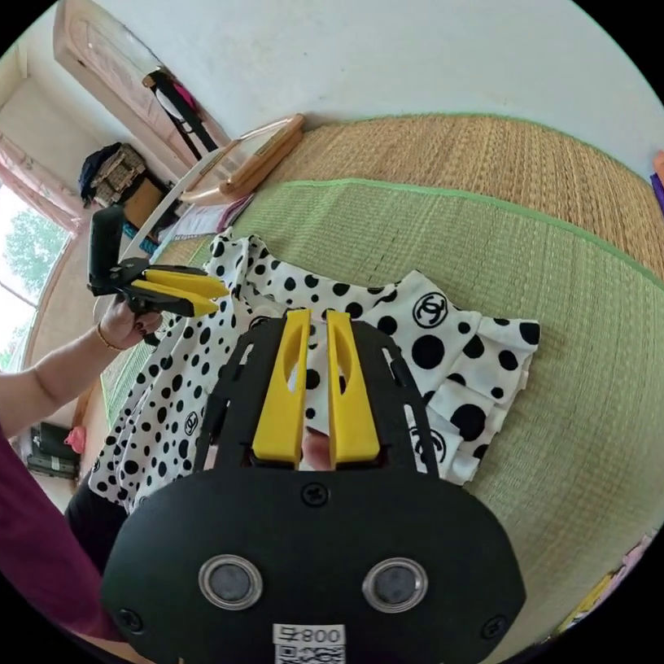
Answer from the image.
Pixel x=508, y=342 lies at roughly 14.7 cm from the camera.
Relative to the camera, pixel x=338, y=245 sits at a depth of 27.0 cm.
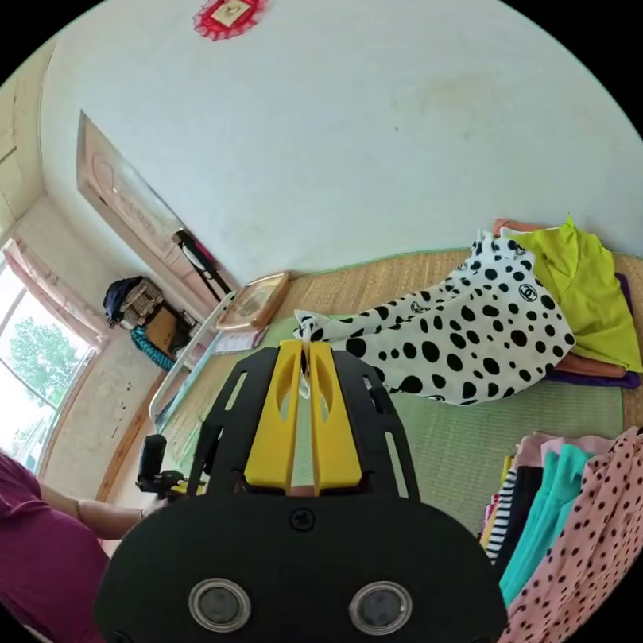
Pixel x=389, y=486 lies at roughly 5.3 cm from the camera.
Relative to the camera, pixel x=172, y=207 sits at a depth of 94.7 cm.
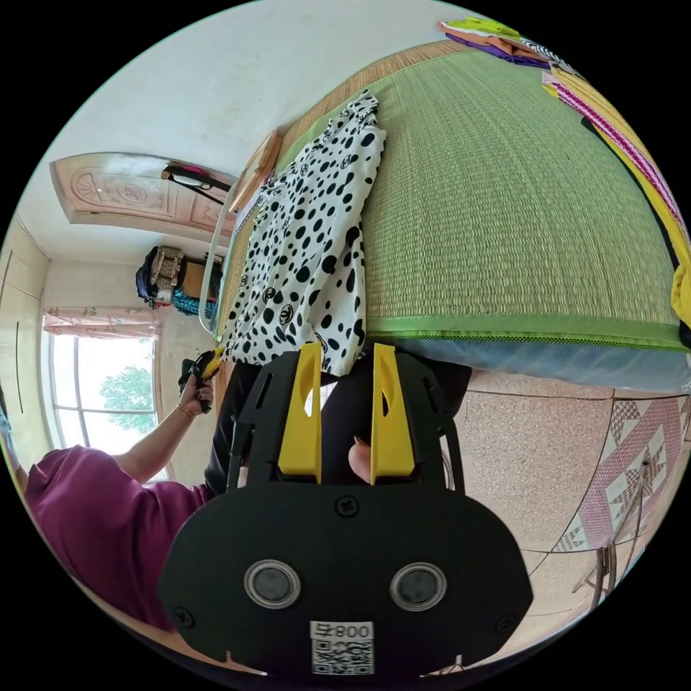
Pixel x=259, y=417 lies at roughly 7.3 cm from the camera.
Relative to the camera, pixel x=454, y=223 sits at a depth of 14.8 cm.
